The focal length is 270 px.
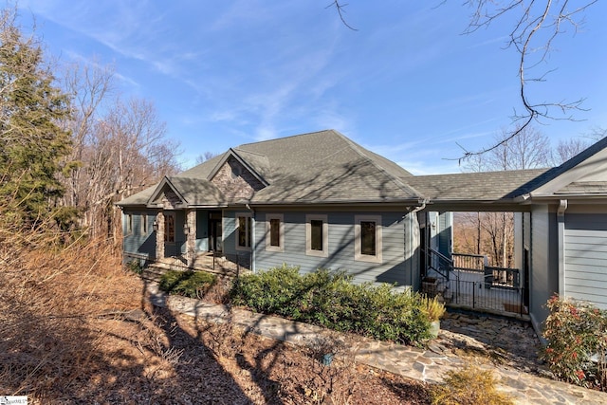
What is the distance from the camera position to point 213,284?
1098 centimetres

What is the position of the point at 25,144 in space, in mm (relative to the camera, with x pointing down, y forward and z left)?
(-2550, 11891, 12268)

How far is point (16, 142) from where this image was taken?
476 inches

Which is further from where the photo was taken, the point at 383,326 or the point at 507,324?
the point at 507,324

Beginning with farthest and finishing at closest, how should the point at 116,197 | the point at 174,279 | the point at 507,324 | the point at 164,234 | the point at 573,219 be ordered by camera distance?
the point at 116,197
the point at 164,234
the point at 174,279
the point at 507,324
the point at 573,219

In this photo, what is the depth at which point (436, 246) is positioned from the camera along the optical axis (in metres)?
16.5

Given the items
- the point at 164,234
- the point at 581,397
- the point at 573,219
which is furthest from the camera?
the point at 164,234

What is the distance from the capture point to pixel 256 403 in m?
4.60

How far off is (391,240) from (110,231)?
22.1 meters

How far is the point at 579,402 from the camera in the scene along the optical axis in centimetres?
452

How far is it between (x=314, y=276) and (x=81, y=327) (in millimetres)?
5758

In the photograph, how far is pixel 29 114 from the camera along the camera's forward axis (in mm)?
13391

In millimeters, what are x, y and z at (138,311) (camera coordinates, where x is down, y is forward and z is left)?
(3686, 9117, 5560)

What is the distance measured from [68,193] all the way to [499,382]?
27987 millimetres

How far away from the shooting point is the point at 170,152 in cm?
3100

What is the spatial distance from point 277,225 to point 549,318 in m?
9.17

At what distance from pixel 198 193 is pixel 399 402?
12.4m

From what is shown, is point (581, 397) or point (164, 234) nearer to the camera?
point (581, 397)

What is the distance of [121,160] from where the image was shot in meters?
24.2

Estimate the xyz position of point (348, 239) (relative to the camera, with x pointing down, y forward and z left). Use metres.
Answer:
(1.41, 10.25, -1.71)

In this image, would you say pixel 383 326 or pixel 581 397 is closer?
pixel 581 397

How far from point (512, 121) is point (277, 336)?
7064 mm

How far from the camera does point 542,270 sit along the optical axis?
24.2ft
